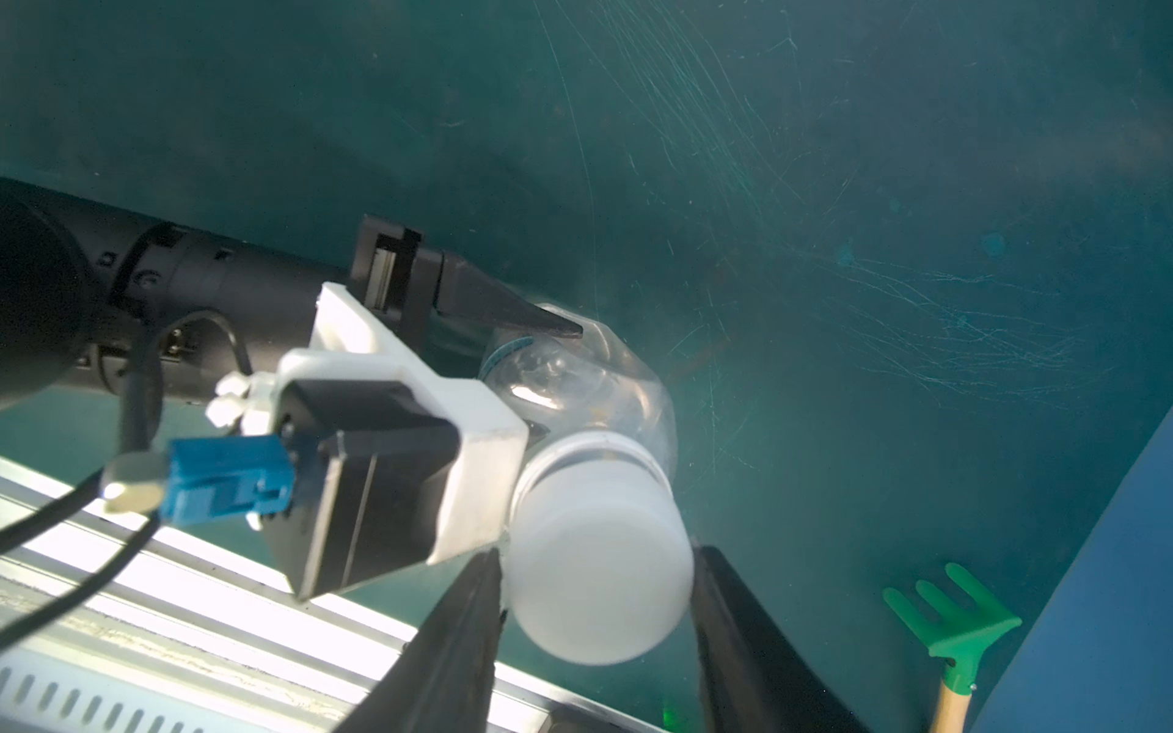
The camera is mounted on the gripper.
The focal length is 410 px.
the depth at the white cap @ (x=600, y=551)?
About 0.086 m.

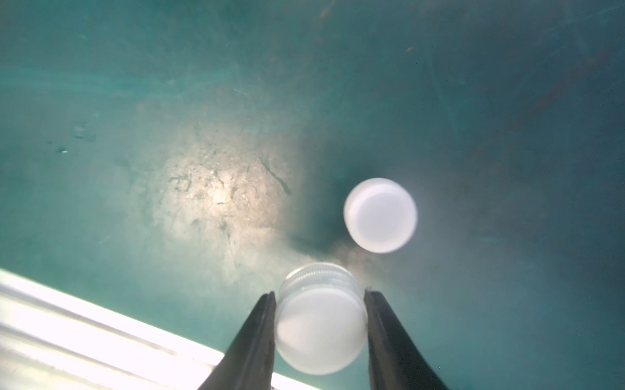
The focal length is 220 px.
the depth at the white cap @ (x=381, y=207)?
About 0.123 m.

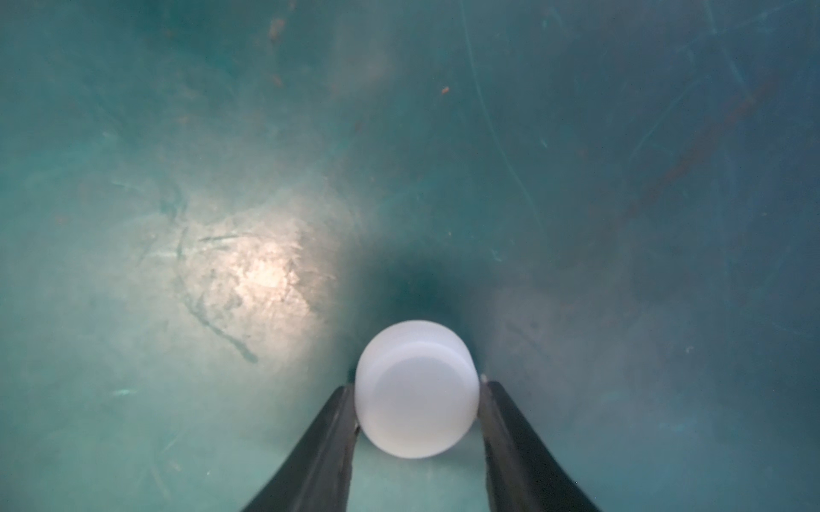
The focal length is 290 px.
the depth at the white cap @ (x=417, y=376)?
About 0.086 m.

